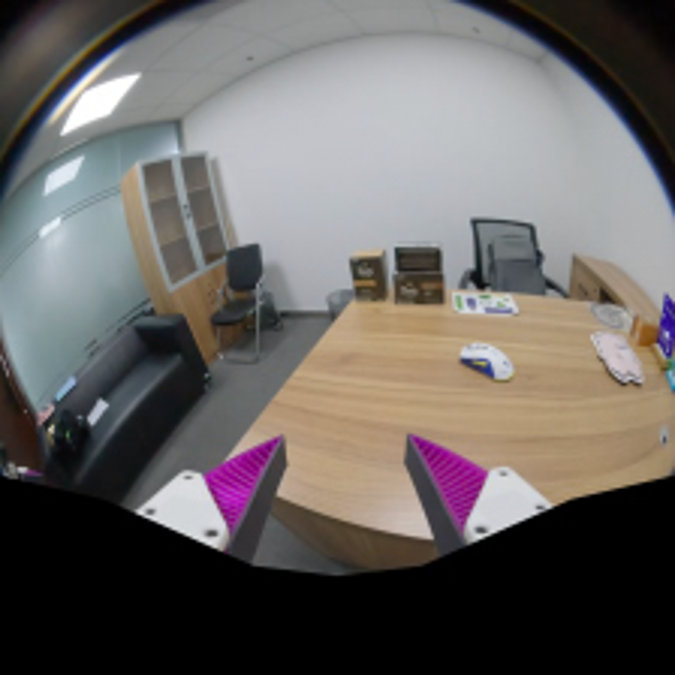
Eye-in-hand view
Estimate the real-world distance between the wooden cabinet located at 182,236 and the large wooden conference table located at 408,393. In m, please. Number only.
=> 2.09
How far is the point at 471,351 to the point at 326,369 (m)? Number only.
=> 0.31
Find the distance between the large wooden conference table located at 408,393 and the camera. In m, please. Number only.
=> 0.46
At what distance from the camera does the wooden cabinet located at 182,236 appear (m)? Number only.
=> 1.74
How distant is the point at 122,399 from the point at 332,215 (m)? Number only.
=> 2.02
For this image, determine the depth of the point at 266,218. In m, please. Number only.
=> 2.14
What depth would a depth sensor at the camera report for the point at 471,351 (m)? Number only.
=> 0.48
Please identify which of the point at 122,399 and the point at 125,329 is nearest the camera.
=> point at 122,399
